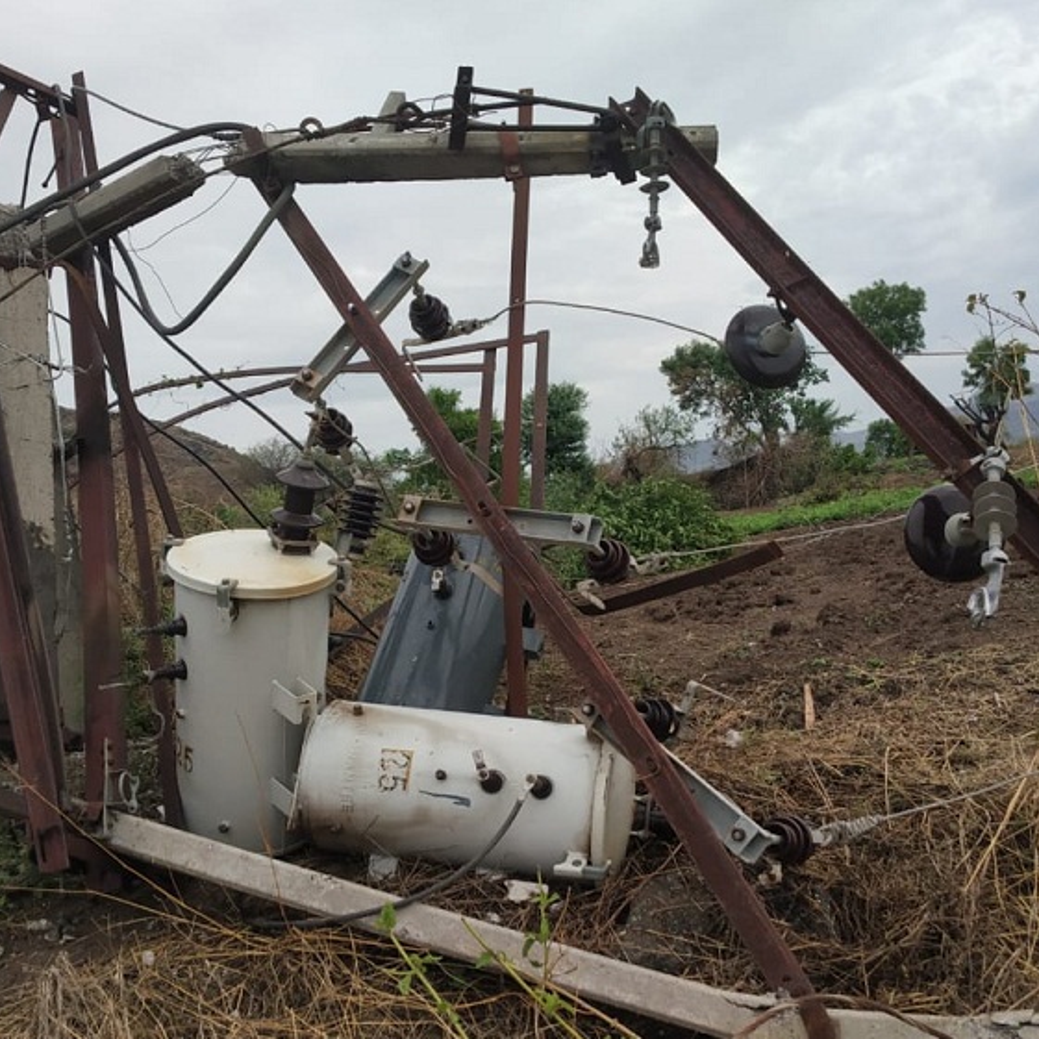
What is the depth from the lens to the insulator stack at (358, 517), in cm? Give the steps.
Edge pixels: (366, 479), (354, 555)
Physical size parallel to the image plane ≈ 30.1 cm
Size in the image = √((366 - 354)² + (555 - 479)²) = 77 px
Focal length ≈ 1030 px
Distance = focal length × physical size / size in the image = 1030 × 30.1 / 77 = 402.6 cm
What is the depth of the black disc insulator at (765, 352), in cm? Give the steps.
Edge pixels: (722, 347), (807, 347)
Physical size parallel to the image plane ≈ 23.4 cm
Size in the image = 807 - 722 = 85 px
Distance = focal length × physical size / size in the image = 1030 × 23.4 / 85 = 283.6 cm
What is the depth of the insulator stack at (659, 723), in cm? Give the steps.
Edge pixels: (642, 696), (672, 739)
Physical size parallel to the image plane ≈ 17.8 cm
Size in the image = √((672 - 642)² + (739 - 696)²) = 52 px
Distance = focal length × physical size / size in the image = 1030 × 17.8 / 52 = 352.6 cm
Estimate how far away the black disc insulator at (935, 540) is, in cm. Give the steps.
Edge pixels: (946, 483), (945, 583)
Physical size parallel to the image plane ≈ 25.3 cm
Size in the image = √((946 - 945)² + (583 - 483)²) = 100 px
Distance = focal length × physical size / size in the image = 1030 × 25.3 / 100 = 260.6 cm
